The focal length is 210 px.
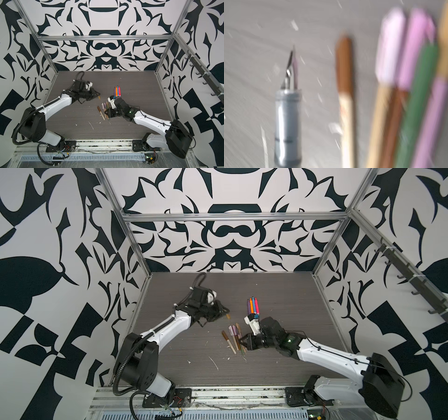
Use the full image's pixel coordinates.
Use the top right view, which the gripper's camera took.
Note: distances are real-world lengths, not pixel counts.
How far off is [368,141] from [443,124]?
0.192 ft

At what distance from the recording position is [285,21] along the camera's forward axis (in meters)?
0.27

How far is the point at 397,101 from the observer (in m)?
0.18

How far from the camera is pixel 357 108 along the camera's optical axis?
210 mm

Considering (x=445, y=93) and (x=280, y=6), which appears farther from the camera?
(x=280, y=6)

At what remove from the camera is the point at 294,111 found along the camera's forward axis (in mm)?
78

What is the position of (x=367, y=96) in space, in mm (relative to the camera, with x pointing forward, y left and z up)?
(208, -27, -12)

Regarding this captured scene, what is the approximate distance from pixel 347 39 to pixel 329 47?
0.03m

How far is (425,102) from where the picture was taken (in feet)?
0.57

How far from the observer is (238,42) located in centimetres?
31.5

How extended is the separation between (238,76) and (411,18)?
0.787 ft

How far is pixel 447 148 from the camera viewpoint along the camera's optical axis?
17.6 cm

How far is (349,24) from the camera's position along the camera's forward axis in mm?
230

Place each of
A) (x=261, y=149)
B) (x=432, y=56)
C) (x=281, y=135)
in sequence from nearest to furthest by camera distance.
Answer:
(x=281, y=135) → (x=432, y=56) → (x=261, y=149)

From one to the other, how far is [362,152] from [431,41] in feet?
0.34

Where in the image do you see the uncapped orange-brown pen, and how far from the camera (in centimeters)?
(287, 130), 7.8 centimeters

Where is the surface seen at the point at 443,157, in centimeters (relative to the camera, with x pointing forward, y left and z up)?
(17.6, -7.7, -5.2)
